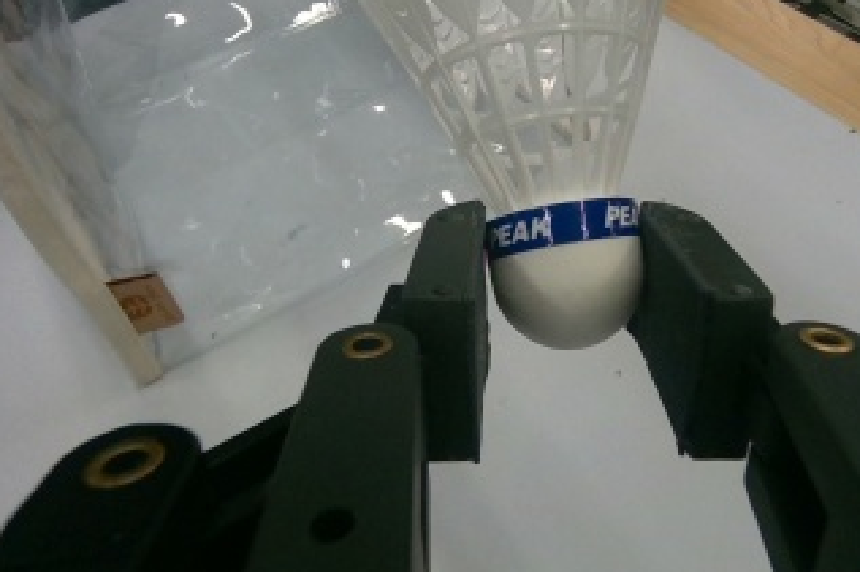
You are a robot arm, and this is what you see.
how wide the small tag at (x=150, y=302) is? 0.018 m or so.
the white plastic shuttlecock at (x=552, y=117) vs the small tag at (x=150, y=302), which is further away The small tag lies farther out.
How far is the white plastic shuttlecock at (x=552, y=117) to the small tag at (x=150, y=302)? I get 0.202 m.
